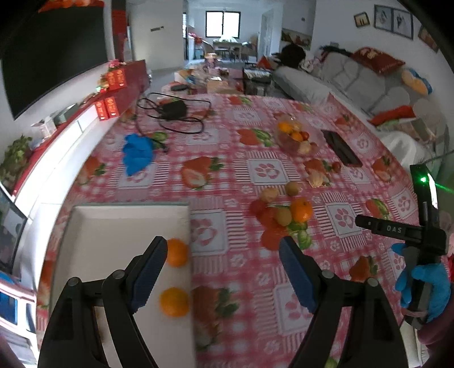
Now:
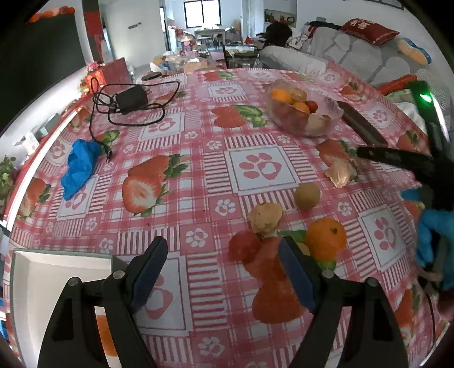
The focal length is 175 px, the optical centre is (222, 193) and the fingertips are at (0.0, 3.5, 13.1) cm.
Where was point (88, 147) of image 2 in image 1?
[148, 141]
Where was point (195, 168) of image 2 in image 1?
[229, 167]
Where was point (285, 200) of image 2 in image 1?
[280, 190]
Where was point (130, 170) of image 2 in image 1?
[184, 162]
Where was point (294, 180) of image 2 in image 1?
[286, 180]
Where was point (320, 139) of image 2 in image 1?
[307, 158]
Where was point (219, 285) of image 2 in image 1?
[243, 226]
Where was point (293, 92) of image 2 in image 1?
[293, 124]
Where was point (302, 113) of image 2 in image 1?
[296, 141]
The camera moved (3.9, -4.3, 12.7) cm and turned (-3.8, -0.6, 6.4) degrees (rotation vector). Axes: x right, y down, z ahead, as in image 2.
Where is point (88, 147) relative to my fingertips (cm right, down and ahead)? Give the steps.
Match in image 1: (148, 141)
Lens distortion: too large to triangulate
Estimated depth: about 20.1 cm
Right of the camera: about -20.4 cm
Down from the camera: about -7.0 cm
From the fingertips = (right, down, depth) - fingertips = (-20.4, -7.0, 20.1) - (0.0, 3.5, 13.1) = (-20.4, -10.5, 7.0) cm
Is that point where the fingertips would close? no
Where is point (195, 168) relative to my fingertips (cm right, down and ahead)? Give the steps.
Match in image 1: (229, 167)
Lens distortion: small
With the camera's turn undone = (229, 167) rotated by (3.8, 0.6, -6.4) degrees = (227, 154)
Parallax in x = 227 - 195 = 32 px
Pixels from centre = 227 - 222 = 5 px
Depth = (focal length * move right - pixels from centre * move ahead) / parallax = (175 * 3.9 - 5 * 12.7) / 32 = (682.5 - 63.5) / 32 = 619 / 32 = 19.3 cm
Right of the camera = (x - centre x) * depth / focal length = (195 - 222) * 19.3 / 175 = -3.0 cm
Down from the camera = (y - centre y) * depth / focal length = (168 - 193) * 19.3 / 175 = -2.8 cm
From the fingertips = (right, down, depth) - fingertips = (-3.0, -2.8, 19.3) - (0.0, 3.5, 13.1) = (-3.0, -6.3, 6.2) cm
Is that point where the fingertips would close? no
